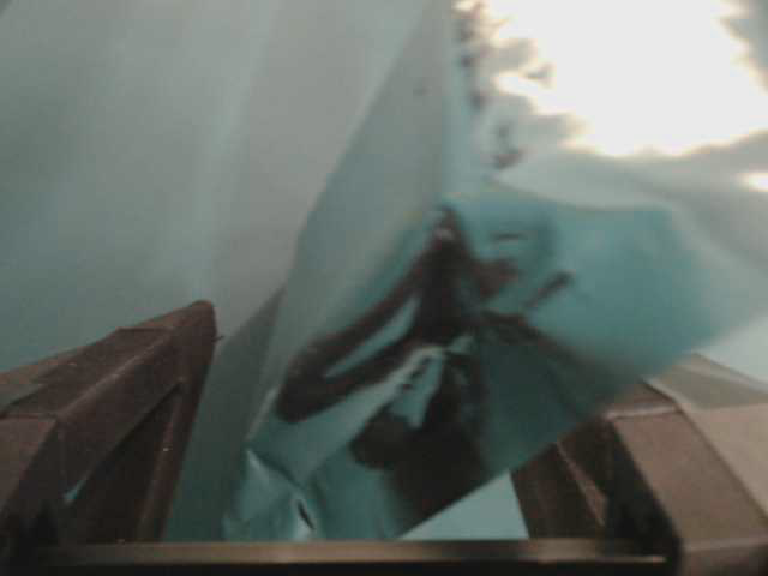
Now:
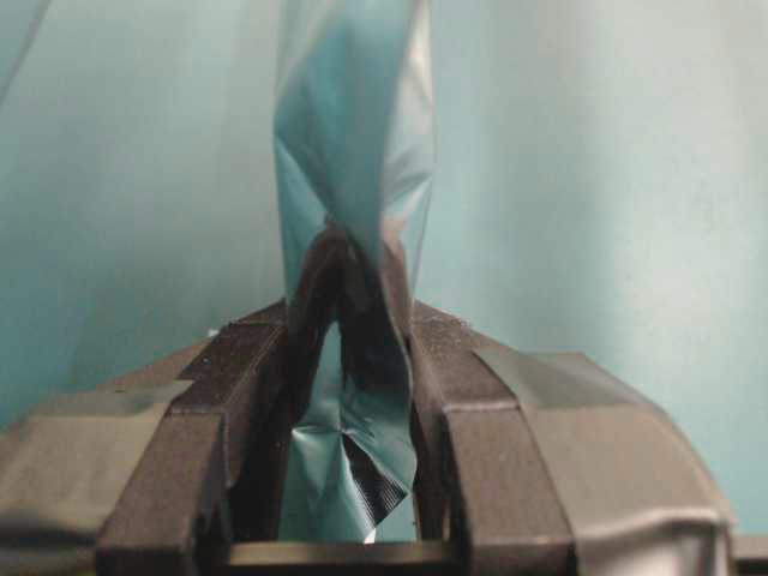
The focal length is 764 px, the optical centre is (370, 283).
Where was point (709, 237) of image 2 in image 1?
hidden
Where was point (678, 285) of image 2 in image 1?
hidden
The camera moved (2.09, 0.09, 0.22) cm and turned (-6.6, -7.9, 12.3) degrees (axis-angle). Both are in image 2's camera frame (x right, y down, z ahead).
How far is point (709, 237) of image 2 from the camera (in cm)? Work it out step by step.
Same point in image 1: hidden, so can't triangulate
Depth by eye ≈ 15.0 cm
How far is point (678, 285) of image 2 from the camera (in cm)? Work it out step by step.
Same point in image 1: hidden, so can't triangulate
Depth by eye ≈ 14.4 cm
